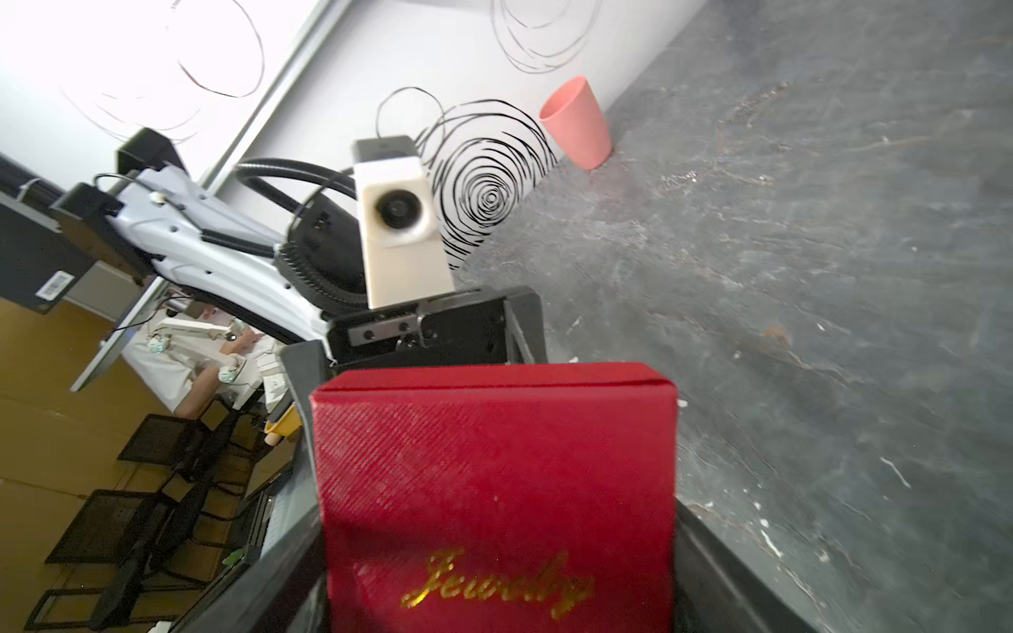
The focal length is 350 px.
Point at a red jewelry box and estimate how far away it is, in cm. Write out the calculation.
Pixel: (497, 478)
Opposite edges: (319, 499), (674, 497)
Apparent span = √((674 − 319)² + (499 − 497)²) = 355 px
Physical span ≈ 7.9 cm
Depth = focal length × physical span / apparent span = 350 × 7.9 / 355 = 7.8 cm
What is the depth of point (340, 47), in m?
0.55
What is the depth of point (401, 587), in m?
0.08
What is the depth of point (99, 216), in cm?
26.8
